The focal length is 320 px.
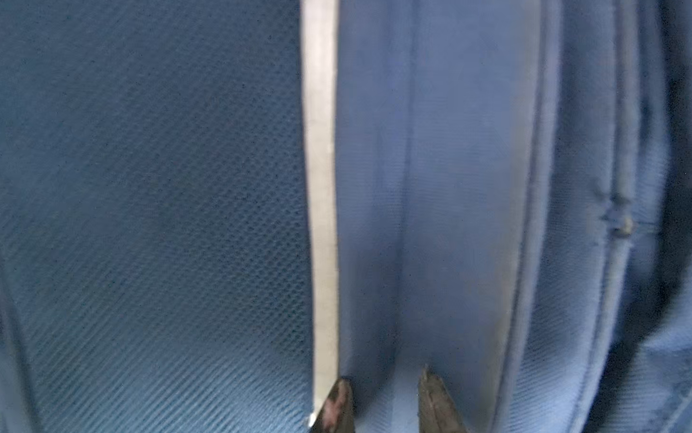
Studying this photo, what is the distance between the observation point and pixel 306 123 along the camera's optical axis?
8.2 centimetres

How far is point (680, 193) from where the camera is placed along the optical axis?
2.90 inches

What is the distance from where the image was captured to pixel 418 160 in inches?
3.37

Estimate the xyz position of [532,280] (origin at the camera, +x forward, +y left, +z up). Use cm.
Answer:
(8.6, -5.4, -1.7)

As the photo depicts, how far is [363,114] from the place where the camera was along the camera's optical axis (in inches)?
3.19

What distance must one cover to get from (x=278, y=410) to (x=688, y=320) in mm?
119

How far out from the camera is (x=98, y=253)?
0.324 ft

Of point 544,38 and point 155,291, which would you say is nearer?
point 544,38

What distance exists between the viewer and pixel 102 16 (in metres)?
0.09

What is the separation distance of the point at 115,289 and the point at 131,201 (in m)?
0.03

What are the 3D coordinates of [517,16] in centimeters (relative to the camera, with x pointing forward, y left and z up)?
(7.2, -4.1, 4.4)

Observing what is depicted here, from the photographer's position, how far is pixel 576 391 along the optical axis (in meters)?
0.09

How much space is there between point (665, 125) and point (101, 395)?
6.76 inches

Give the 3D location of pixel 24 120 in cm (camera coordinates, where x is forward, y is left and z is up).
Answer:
(9.4, 8.1, 2.3)

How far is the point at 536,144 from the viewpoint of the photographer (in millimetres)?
77

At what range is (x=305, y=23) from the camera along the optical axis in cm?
7.6

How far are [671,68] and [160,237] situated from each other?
14.0cm

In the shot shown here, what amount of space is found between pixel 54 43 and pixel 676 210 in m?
0.16

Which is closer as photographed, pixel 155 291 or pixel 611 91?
pixel 611 91
